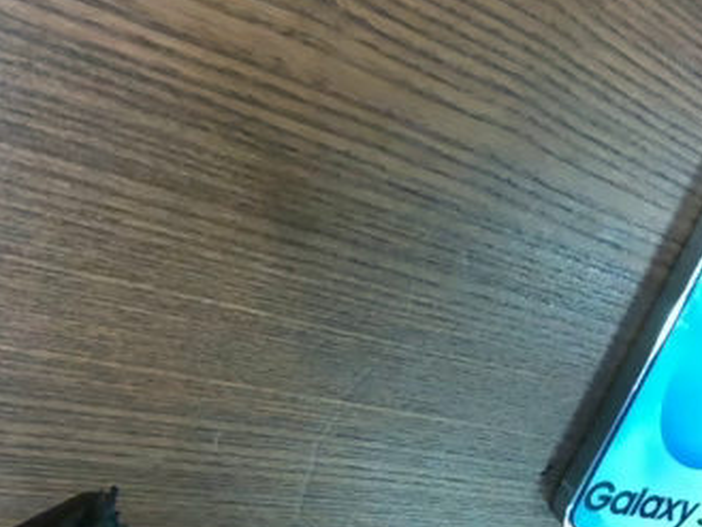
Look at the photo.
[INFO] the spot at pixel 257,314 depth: 13 centimetres
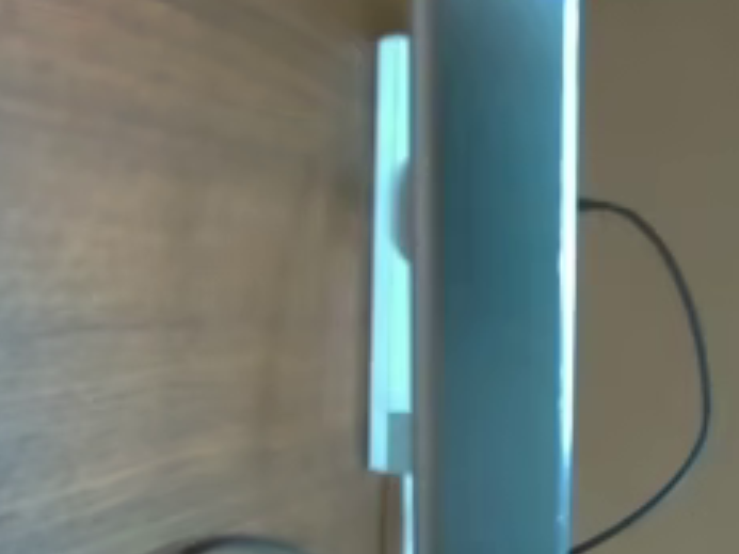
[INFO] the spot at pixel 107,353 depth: 31 centimetres
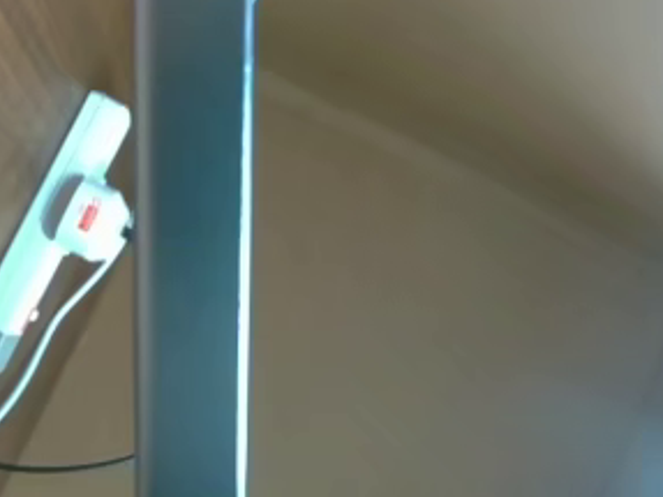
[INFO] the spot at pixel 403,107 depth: 86 centimetres
